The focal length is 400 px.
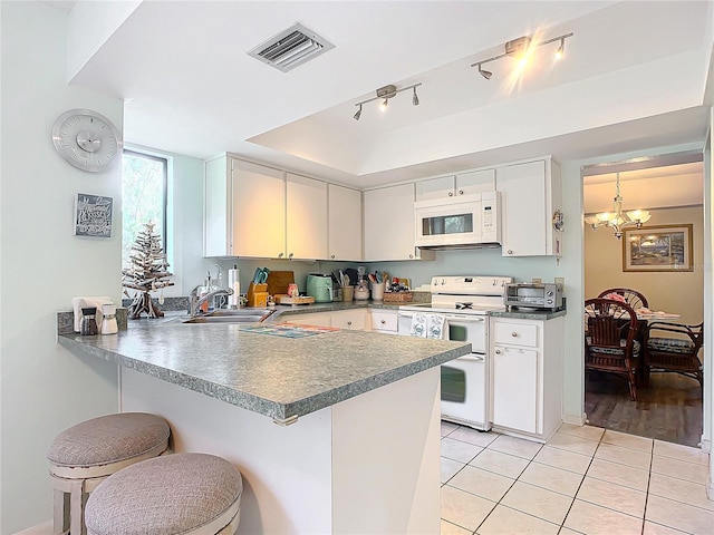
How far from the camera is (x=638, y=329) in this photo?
4391mm

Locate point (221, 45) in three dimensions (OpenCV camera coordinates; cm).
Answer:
(-54, -89, 162)

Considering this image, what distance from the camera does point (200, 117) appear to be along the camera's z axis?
2.34 m

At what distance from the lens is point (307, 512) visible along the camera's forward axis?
1.11 meters

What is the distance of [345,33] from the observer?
5.08 ft

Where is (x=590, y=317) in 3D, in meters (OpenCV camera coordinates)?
(2.31, 0.49, 4.00)

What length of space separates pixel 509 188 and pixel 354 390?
2.76 m

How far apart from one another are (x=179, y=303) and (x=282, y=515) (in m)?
2.22

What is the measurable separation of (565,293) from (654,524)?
66.3 inches

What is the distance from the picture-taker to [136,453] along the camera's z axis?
139cm

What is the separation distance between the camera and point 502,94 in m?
2.76

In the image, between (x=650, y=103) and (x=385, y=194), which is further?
(x=385, y=194)

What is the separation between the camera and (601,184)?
5391 millimetres

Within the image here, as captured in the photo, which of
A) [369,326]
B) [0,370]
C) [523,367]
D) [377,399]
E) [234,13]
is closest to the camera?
[377,399]

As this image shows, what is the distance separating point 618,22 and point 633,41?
0.79 ft

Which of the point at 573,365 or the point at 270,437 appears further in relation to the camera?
the point at 573,365

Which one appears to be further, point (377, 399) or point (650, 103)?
point (650, 103)

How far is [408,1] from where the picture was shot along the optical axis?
1.37m

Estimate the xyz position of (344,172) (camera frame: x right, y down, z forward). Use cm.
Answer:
(-11, -84, 355)

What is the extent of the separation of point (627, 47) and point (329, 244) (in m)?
2.57

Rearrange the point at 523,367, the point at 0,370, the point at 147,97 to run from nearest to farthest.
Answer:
1. the point at 0,370
2. the point at 147,97
3. the point at 523,367

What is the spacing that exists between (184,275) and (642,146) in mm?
3467

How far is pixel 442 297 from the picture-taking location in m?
3.73
